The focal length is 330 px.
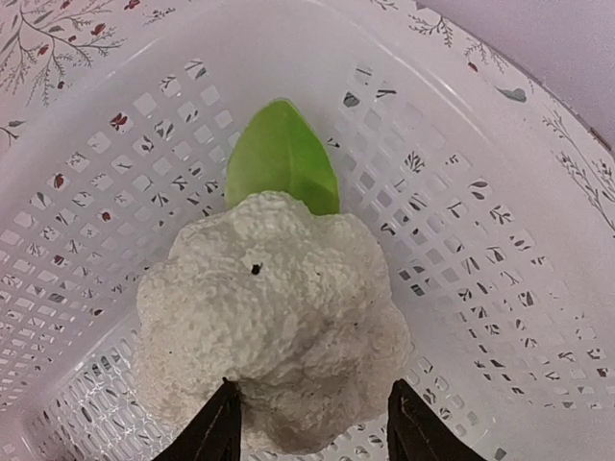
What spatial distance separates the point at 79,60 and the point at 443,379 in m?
0.363

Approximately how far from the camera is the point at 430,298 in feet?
0.535

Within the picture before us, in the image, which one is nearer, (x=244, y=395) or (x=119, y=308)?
(x=244, y=395)

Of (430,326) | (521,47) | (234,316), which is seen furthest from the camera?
(521,47)

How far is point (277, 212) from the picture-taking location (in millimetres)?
112

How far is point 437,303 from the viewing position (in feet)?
0.532

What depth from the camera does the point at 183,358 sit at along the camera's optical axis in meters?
0.090

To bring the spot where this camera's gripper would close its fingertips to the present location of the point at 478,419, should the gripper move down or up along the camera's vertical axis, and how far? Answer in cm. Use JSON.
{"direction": "down", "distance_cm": 5.9}

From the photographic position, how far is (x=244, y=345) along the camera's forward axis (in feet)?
0.277

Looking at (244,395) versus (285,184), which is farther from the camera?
(285,184)

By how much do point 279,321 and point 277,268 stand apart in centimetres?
1.7

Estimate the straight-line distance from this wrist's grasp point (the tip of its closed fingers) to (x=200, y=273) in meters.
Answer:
0.053

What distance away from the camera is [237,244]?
0.106 m

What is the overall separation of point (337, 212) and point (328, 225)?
19mm

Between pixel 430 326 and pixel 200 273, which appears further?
pixel 430 326

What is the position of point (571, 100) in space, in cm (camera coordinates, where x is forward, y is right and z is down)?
(20.2, 22.4, -10.9)

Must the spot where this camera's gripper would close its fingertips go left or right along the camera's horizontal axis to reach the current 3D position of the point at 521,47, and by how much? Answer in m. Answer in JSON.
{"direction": "right", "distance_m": 0.174}

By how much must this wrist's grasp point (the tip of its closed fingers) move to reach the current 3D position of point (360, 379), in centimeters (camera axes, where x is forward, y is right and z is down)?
(1.2, 1.7, 0.1)

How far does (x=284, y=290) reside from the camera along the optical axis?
93 millimetres

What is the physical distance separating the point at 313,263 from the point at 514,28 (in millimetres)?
253

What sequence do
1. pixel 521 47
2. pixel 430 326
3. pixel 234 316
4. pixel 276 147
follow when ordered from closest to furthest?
pixel 234 316 → pixel 276 147 → pixel 430 326 → pixel 521 47

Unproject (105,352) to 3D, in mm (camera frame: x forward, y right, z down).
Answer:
(161, -122, 75)

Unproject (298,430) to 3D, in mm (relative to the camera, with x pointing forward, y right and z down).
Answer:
(93, -3, 66)

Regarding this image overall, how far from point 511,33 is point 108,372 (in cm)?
37.8

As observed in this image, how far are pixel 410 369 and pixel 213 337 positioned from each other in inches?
4.66

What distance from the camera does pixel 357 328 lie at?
103mm

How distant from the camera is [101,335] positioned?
163mm
